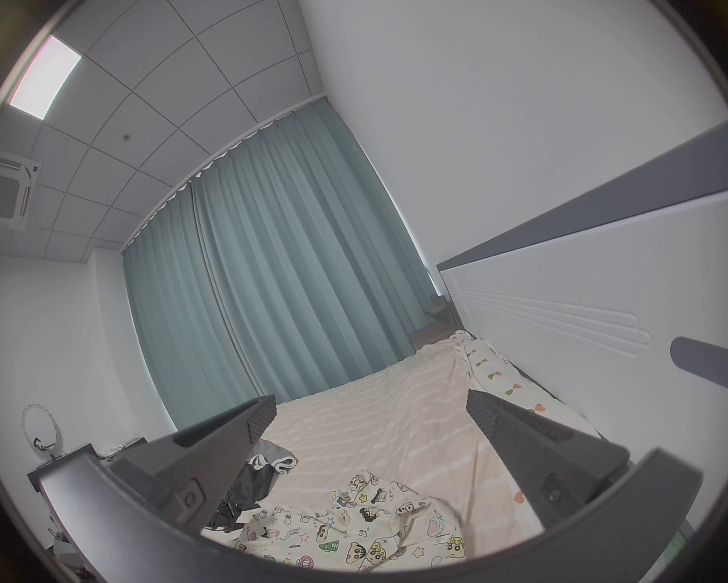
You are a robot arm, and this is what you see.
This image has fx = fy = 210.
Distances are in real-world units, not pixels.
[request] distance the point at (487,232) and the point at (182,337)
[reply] 2.56 m.
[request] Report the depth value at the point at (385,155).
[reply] 1.15 m.
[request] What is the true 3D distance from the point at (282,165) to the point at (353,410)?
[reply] 2.01 m.
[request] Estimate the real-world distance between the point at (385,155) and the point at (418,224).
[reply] 0.49 m.
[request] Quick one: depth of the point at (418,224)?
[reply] 1.25 m.
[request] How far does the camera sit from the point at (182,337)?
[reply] 1.66 m.
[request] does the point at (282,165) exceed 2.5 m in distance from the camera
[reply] Nope.
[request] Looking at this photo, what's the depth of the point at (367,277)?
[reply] 1.62 m.
